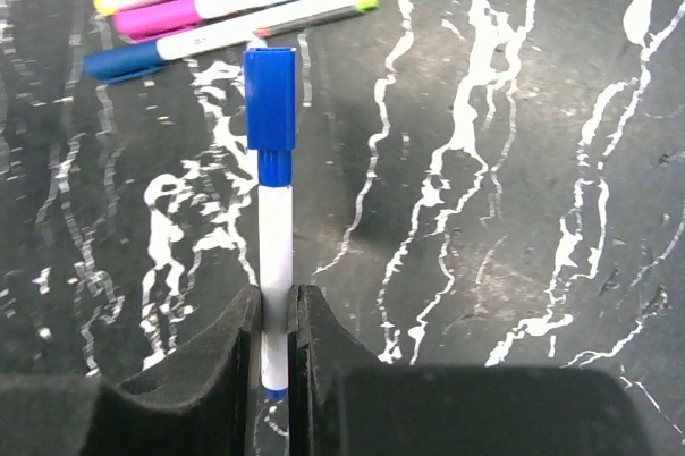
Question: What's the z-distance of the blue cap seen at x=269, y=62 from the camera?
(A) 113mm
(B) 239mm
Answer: (A) 113mm

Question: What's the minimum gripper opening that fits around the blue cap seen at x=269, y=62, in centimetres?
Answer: 1.2cm

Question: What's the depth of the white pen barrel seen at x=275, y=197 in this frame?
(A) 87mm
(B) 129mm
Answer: (B) 129mm

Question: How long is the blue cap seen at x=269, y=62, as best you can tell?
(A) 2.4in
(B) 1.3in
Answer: (B) 1.3in

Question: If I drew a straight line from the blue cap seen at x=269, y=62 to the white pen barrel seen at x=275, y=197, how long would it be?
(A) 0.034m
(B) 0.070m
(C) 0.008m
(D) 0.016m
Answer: (A) 0.034m

